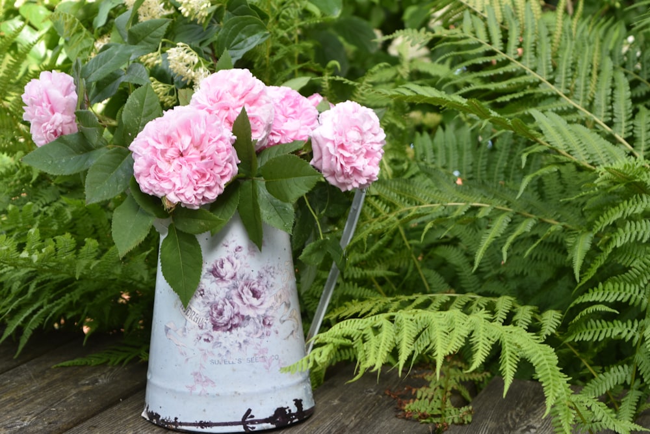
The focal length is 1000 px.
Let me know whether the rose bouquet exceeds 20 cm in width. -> yes
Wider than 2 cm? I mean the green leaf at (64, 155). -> yes
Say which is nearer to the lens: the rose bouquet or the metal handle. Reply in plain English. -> Between the rose bouquet and the metal handle, the lens is nearest to the rose bouquet.
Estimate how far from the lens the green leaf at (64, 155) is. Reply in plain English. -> The scene depth at the green leaf at (64, 155) is 92.4 cm.
